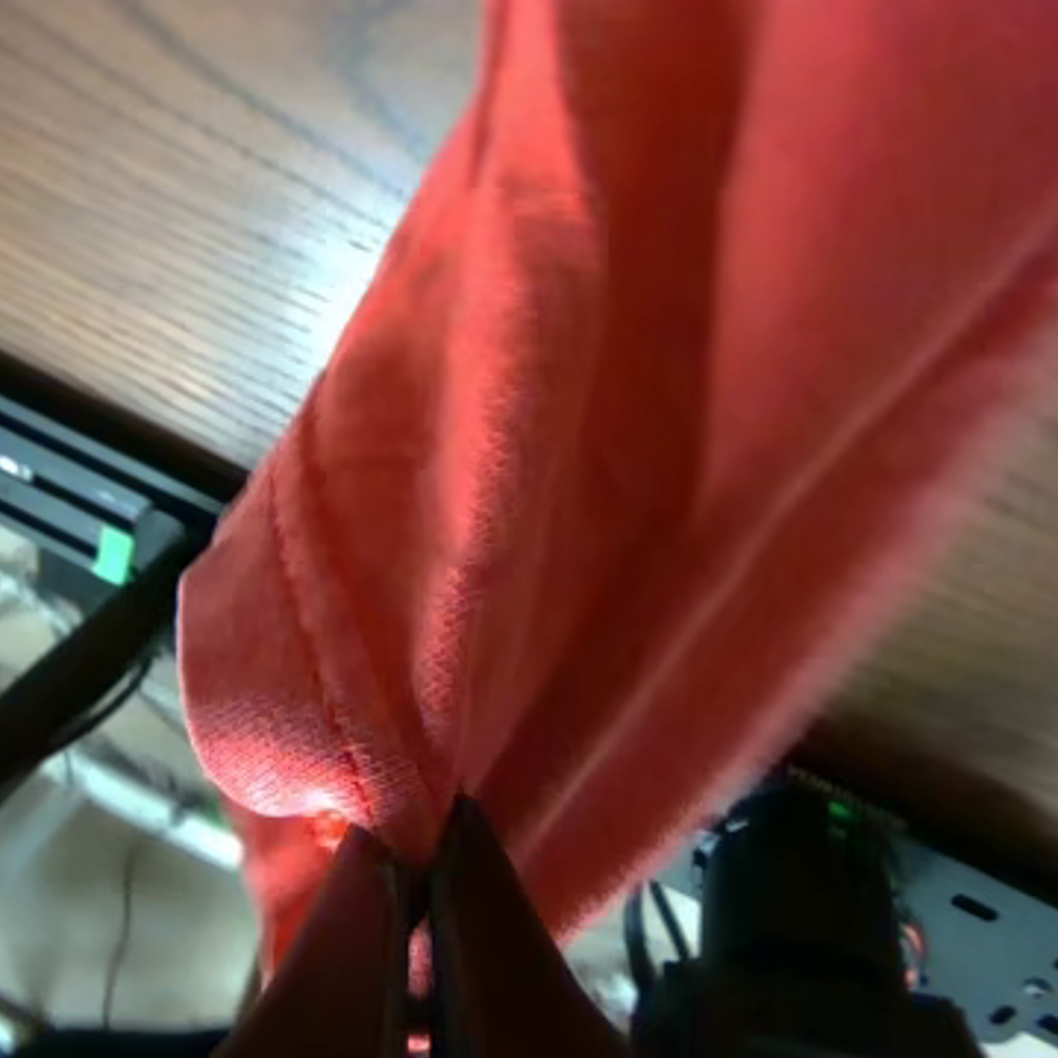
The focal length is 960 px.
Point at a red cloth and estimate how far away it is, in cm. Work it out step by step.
Pixel: (762, 424)
Edges: (424, 181), (922, 564)
Size in the image = √((922 − 424)² + (564 − 181)²) = 628 px
Real size ≈ 20.0 cm
Depth = focal length × real size ÷ size in the image = 960 × 20.0 ÷ 628 = 30.6 cm
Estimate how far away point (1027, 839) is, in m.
0.337
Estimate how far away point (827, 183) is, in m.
0.262
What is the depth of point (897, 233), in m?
0.261
